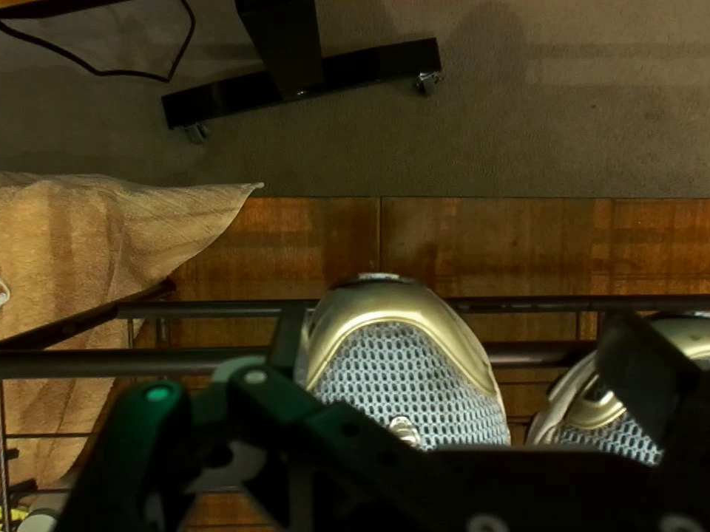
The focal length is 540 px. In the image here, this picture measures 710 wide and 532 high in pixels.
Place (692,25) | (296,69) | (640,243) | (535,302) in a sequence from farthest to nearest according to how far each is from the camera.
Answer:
(692,25) > (296,69) > (640,243) > (535,302)

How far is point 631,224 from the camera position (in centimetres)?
55.1

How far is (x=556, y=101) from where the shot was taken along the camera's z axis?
1.157 metres

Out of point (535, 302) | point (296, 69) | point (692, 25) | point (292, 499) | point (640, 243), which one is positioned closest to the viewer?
point (292, 499)

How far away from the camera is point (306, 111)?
1.162 m

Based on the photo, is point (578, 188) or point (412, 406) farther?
point (578, 188)

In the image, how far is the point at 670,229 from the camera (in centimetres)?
54.9

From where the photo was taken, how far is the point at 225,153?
1171 mm

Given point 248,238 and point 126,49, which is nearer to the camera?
point 248,238

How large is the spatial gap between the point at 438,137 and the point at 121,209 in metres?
0.778

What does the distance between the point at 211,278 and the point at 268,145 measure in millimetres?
669

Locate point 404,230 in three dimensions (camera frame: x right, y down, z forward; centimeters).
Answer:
(5.0, -3.6, 55.9)

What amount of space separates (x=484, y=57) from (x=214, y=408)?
1.178m

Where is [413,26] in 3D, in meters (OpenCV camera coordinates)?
(0.122, -0.505, 1.145)

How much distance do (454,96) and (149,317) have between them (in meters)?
0.913

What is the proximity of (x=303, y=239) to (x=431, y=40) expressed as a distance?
740 mm

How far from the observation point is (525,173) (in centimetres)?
117.1

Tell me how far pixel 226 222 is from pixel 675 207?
450mm

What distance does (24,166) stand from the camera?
1.177m

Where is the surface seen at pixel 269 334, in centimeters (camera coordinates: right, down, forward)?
(-8.9, 7.1, 56.1)

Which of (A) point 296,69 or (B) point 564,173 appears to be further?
(B) point 564,173

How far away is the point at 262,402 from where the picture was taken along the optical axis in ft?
0.348

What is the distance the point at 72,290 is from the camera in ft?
1.793
